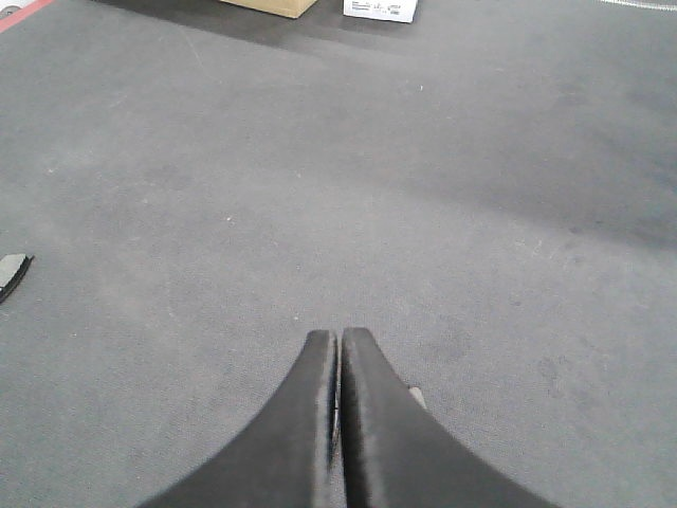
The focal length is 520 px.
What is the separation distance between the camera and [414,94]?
0.881m

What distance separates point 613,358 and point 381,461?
570 millimetres

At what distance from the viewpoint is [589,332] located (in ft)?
1.894

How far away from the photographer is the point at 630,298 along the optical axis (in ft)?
1.995

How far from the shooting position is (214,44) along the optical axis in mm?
981

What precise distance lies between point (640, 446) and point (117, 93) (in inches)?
33.99

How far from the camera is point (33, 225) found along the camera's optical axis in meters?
0.671

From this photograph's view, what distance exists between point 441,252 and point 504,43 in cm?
54.6

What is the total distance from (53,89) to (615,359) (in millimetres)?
906

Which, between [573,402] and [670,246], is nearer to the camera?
[573,402]

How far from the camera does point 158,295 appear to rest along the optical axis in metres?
0.601

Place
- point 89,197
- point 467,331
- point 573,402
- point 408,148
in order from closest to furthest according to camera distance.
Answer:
point 573,402
point 467,331
point 89,197
point 408,148

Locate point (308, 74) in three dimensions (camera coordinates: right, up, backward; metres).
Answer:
(-0.052, 0.281, -0.916)

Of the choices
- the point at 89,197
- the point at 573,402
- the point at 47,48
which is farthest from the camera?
the point at 47,48

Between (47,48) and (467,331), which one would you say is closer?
(467,331)

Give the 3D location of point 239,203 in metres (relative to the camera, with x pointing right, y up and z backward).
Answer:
(-0.132, 0.043, -0.702)

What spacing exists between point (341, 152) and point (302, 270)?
0.228 metres

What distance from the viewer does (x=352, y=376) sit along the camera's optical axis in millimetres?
101

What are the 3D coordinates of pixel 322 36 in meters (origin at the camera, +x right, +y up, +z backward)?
(-0.031, 0.381, -1.007)

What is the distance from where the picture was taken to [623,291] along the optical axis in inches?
24.21

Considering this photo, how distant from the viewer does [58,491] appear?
18.20 inches

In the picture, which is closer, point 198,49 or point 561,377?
point 561,377

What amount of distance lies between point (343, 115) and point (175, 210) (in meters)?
0.309
